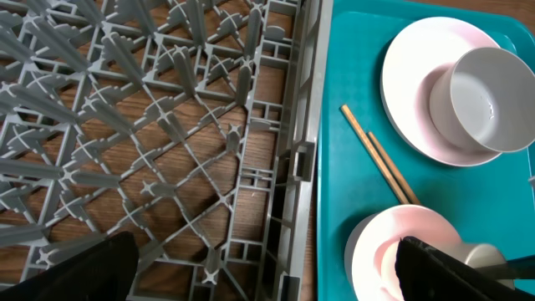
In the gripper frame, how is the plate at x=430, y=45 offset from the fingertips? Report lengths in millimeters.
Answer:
right 204 mm, up 43 mm, forward 293 mm
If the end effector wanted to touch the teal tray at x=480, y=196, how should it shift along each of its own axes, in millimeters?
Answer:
right 258 mm, down 120 mm, forward 199 mm
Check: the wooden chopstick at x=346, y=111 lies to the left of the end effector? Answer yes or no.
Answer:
no
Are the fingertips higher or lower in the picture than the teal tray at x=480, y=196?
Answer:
lower
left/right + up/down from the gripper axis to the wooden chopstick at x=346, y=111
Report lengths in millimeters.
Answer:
right 90 mm, down 24 mm
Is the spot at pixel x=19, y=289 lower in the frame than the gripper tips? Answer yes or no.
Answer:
yes
